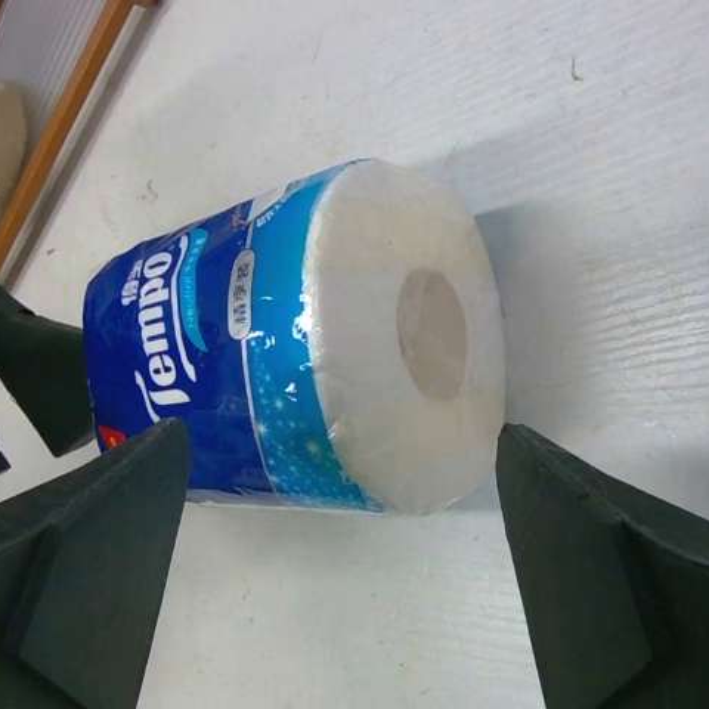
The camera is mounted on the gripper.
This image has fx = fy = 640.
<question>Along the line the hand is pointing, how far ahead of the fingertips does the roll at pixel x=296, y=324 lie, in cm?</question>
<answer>2.4 cm.</answer>
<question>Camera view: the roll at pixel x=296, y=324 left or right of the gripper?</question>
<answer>Left.</answer>
